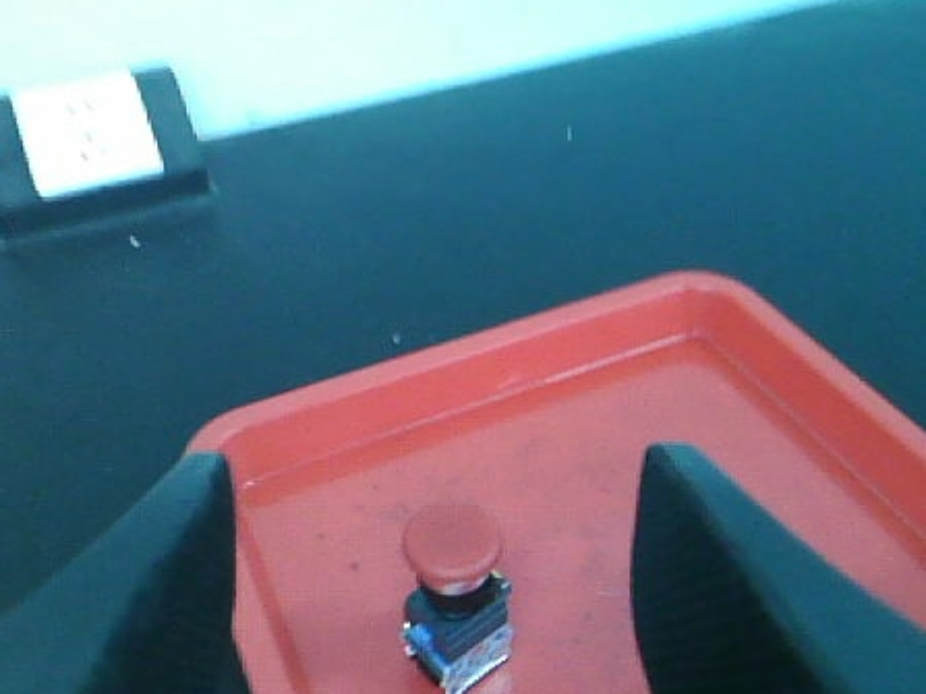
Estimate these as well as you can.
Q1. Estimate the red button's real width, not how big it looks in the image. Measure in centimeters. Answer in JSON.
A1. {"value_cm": 3.7}

